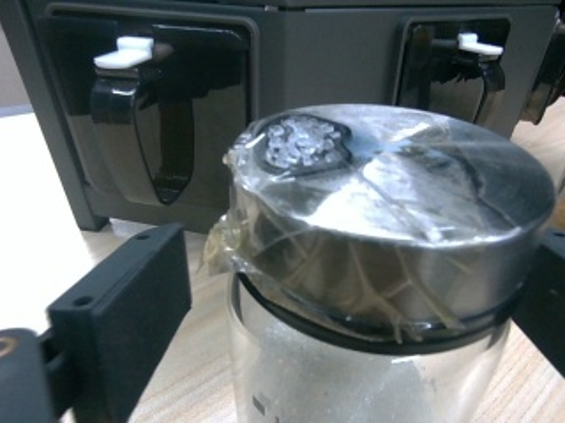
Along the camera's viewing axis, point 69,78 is 15.4 centimeters out.
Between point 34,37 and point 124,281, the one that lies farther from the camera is point 34,37.
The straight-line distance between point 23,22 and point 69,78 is 2.8 centimeters.
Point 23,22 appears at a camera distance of 15.6 centimeters.
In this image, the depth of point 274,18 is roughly 13.1 centimeters.
